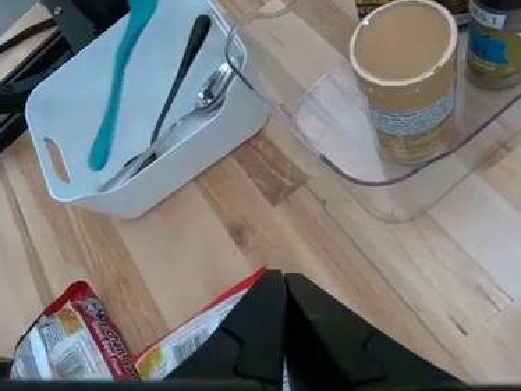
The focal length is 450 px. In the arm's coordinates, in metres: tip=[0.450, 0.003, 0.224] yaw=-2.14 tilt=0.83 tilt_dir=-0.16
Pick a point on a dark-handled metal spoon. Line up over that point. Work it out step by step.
Dark-handled metal spoon: pixel (197, 35)
Going straight down, the gripper lands at: (392, 357)
Error right in the picture ≈ -0.139 m
Error up in the picture ≈ 0.289 m
Picture right, in the arm's axes = (cos(yaw), sin(yaw)) = (cos(-2.14), sin(-2.14)) = (-0.539, -0.842)
Picture up, in the arm's axes = (-sin(yaw), cos(yaw)) = (0.842, -0.539)
Move = error right * picture right + error up * picture up = -0.139 * (-0.539, -0.842) + 0.289 * (0.842, -0.539) = (0.318, -0.039) m
New position = tip + move = (0.450, 0.003) + (0.318, -0.039) = (0.768, -0.036) m
Length of the move = sqrt(0.318^2 + (-0.039)^2) = 0.320 m
Already lined up (within 0.02 m)? 0.320 >= 0.02, so no
